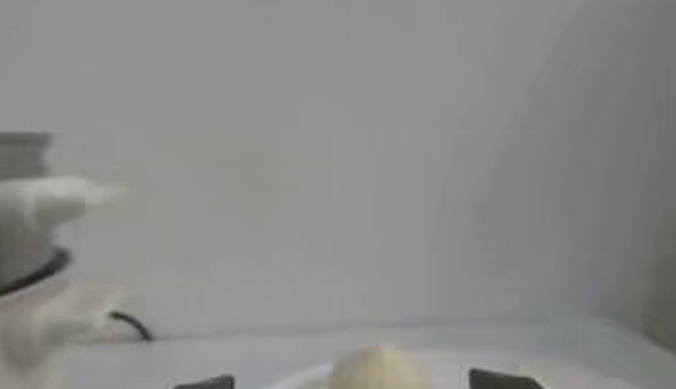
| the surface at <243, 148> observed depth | 690 millimeters |
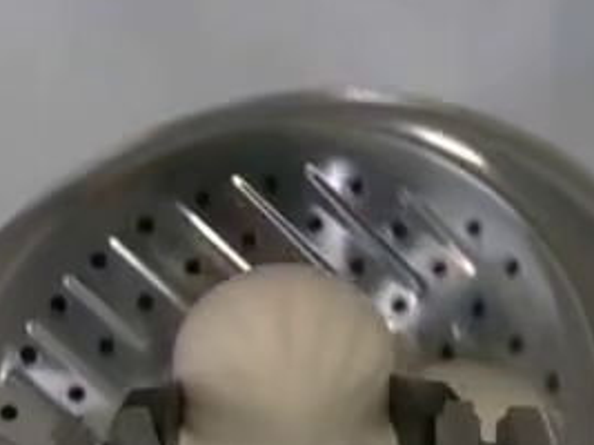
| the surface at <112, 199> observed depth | 268 millimeters |
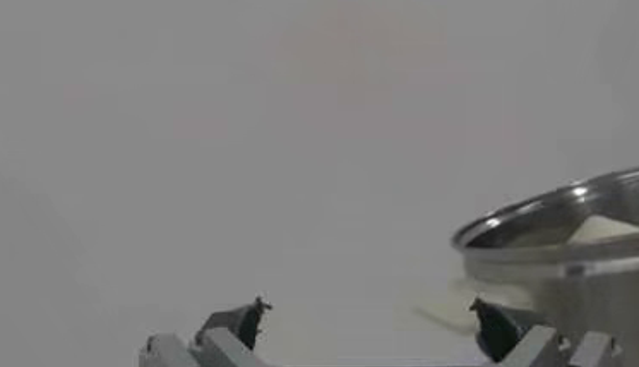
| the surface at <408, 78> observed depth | 686 millimeters |
